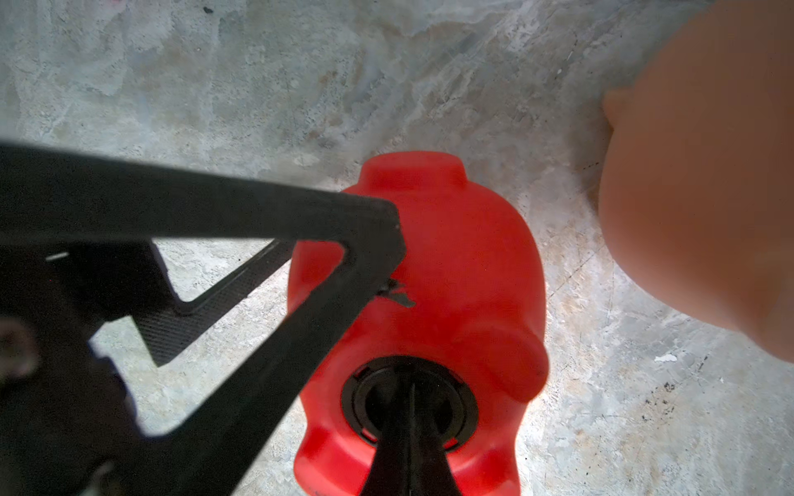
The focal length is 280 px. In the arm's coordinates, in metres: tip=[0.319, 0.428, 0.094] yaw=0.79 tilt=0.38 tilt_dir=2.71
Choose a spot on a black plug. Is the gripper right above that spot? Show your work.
Black plug: pixel (455, 413)
Where the gripper would land: (424, 313)
Gap right in the picture ≈ 0.017 m
Gap up in the picture ≈ 0.004 m
Picture right, in the arm's axes = (cos(yaw), sin(yaw)) = (cos(0.79), sin(0.79)) = (0.704, 0.710)
Picture up, in the arm's axes = (-sin(yaw), cos(yaw)) = (-0.710, 0.704)
Move = gap right * picture right + gap up * picture up = 0.017 * (0.704, 0.710) + 0.004 * (-0.710, 0.704) = (0.009, 0.015) m
Target = tip + move = (0.319, 0.428) + (0.009, 0.015) = (0.328, 0.443) m
Distance to move = sqrt(0.009^2 + 0.015^2) = 0.017 m
Lined up (within 0.02 m)? 0.017 < 0.02, so yes
